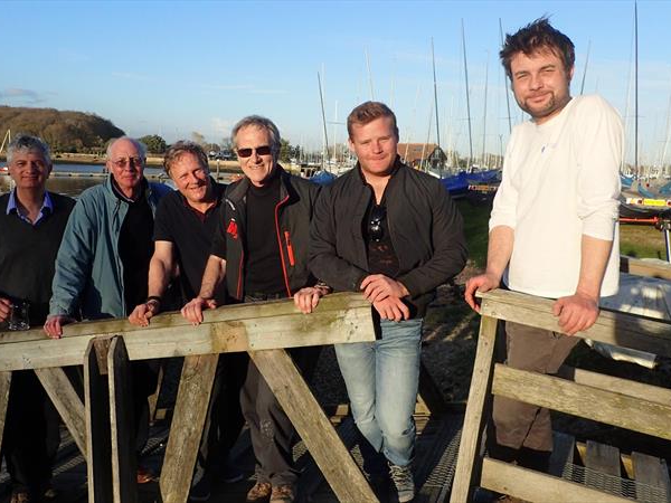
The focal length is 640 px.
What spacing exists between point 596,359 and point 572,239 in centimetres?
517

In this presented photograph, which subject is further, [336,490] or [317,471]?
[317,471]

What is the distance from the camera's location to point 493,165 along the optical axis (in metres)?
56.7

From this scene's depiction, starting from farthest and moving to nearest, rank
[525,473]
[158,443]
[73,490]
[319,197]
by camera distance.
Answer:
[158,443] → [73,490] → [319,197] → [525,473]

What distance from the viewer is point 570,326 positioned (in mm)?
2701

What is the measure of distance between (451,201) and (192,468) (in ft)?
6.66

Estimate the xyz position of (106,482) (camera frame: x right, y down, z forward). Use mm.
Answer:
(-1278, 1291, 3539)

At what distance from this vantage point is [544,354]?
10.8ft

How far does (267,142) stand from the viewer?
3766mm

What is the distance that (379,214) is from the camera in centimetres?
344

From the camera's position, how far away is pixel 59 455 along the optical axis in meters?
5.06

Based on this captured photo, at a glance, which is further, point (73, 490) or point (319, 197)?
point (73, 490)

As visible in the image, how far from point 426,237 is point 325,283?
60 cm

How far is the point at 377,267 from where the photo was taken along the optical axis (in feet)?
11.4

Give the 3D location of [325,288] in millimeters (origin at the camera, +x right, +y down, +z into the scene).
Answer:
(-49, 191, 3268)

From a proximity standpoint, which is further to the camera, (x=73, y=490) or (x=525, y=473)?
(x=73, y=490)

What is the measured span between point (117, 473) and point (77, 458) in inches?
71.9

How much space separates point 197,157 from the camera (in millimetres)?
4246

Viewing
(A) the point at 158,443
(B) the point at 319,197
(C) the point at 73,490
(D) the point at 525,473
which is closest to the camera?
(D) the point at 525,473

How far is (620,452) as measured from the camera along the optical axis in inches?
190

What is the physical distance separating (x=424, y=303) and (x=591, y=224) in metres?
0.97

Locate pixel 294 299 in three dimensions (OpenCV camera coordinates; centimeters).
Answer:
(-20, 23, 313)

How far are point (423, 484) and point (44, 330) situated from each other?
247 centimetres
